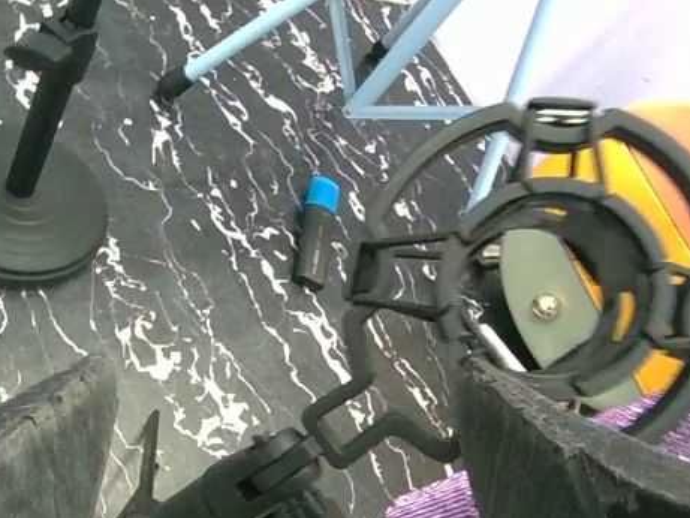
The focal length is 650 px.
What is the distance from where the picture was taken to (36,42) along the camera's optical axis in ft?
0.86

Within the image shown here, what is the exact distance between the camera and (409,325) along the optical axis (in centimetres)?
53.2

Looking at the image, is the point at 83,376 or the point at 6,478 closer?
the point at 6,478

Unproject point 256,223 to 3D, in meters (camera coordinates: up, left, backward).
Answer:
(0.026, 0.068, -0.494)

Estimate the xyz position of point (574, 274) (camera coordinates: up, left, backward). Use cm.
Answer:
(-1.3, -18.5, -54.1)

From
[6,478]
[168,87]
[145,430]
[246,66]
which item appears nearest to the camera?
[6,478]

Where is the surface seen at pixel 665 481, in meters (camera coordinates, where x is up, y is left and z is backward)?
(-0.026, -0.038, -0.078)

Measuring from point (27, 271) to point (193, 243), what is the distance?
0.12 m

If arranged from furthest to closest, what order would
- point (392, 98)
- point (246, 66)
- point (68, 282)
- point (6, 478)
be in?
point (392, 98) → point (246, 66) → point (68, 282) → point (6, 478)

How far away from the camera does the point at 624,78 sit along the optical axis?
2.412 feet

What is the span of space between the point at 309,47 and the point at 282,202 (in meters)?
0.23

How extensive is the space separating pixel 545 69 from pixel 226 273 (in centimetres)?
52.5

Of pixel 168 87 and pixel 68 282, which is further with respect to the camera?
pixel 168 87

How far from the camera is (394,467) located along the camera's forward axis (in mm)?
444

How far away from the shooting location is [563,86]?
78.3 cm

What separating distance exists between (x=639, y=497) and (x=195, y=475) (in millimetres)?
323

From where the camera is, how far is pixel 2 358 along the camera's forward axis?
328mm

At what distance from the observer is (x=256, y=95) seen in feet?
1.90

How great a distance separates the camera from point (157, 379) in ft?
1.23

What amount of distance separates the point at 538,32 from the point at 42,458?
0.46 meters

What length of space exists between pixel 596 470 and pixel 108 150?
426 mm

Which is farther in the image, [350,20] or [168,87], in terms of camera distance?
[350,20]

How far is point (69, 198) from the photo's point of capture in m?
0.39
